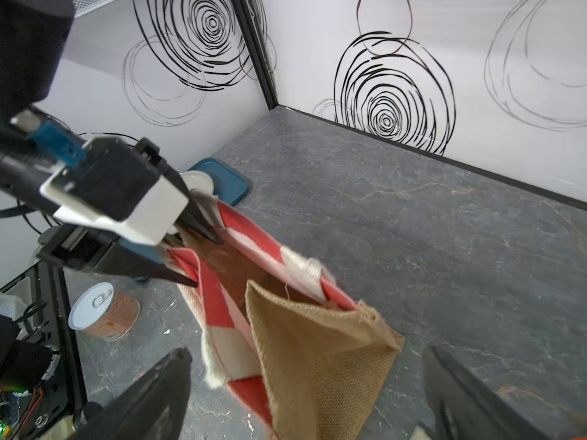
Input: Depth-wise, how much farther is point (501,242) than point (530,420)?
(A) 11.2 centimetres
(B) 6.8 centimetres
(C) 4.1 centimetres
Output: A
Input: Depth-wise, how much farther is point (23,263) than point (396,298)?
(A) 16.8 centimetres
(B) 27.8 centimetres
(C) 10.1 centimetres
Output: B
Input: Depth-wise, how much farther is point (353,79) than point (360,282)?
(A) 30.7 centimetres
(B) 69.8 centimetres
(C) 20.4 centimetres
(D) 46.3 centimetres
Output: C
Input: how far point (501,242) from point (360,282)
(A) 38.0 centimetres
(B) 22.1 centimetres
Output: B
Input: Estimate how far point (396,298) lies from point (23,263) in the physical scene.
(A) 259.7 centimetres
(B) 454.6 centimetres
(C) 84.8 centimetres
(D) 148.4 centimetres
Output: C
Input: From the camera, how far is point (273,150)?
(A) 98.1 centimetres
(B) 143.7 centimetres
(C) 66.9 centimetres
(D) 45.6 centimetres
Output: C
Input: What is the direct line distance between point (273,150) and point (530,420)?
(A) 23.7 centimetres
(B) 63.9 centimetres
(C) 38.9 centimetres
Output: B
